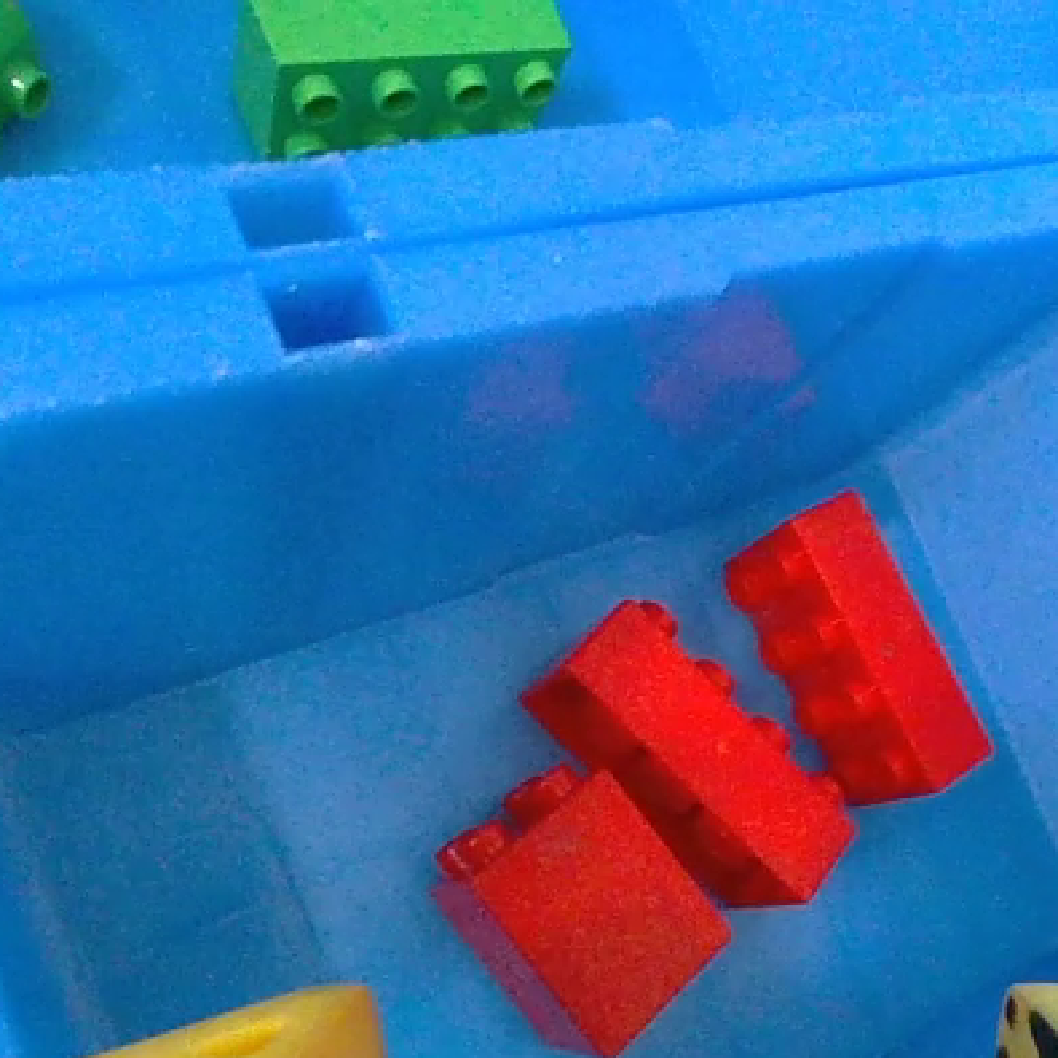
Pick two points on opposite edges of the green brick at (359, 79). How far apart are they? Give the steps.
Actual span ≈ 6.4 cm
Edges: (237, 79), (555, 79)
Span in the image = 555 - 237 = 318 px
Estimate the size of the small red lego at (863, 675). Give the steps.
Actual span ≈ 6.1 cm
Edges: (784, 526), (925, 791)
Span in the image = √((925 - 784)² + (791 - 526)²) = 300 px
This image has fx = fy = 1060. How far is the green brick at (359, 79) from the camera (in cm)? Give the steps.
Depth = focal length · actual span / span in the image = 1060 · 6.4 / 318 = 21.3 cm
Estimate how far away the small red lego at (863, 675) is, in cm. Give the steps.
Depth = focal length · actual span / span in the image = 1060 · 6.1 / 300 = 21.6 cm
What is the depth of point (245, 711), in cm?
19.0
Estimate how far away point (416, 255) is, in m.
0.107
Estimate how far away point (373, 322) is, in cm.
10.5
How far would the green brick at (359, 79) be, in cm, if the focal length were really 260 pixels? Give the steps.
Depth = focal length · actual span / span in the image = 260 · 6.4 / 318 = 5.2 cm
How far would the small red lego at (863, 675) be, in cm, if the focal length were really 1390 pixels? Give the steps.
Depth = focal length · actual span / span in the image = 1390 · 6.1 / 300 = 28.3 cm
